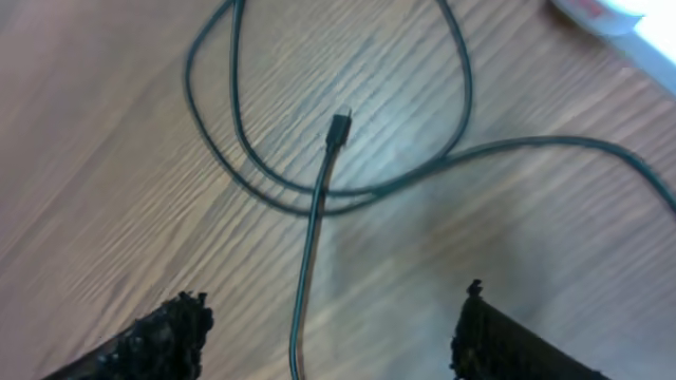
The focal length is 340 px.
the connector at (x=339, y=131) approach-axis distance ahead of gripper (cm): 15.0
